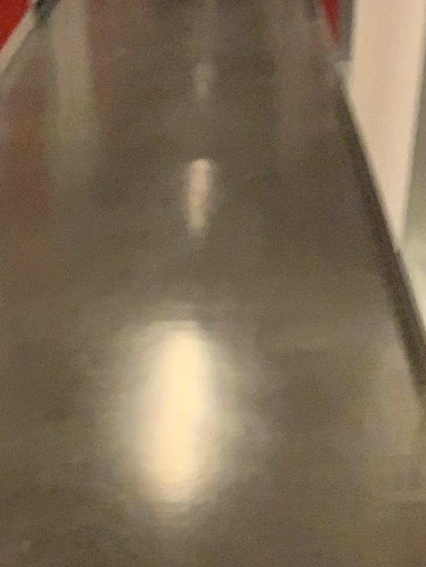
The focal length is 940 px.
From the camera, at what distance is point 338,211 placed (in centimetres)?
307

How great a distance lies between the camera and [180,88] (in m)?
4.16

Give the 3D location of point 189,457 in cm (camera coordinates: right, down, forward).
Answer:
(-5, 37, 201)

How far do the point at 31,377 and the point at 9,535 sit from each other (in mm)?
528

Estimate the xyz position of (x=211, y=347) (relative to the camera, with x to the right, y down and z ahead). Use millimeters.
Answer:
(-4, 162, 2383)

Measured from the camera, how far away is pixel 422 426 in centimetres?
206

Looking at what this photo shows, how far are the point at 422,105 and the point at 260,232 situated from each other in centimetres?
98

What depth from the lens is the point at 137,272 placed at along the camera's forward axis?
2721 millimetres

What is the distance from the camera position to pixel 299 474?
6.43 feet

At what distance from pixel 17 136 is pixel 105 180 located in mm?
588

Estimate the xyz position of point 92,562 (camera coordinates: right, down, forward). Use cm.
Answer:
(-23, 52, 175)

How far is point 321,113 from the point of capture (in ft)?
12.5

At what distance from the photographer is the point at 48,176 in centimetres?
333

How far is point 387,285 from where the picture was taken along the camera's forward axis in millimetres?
2622

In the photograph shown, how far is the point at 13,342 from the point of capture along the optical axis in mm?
2397
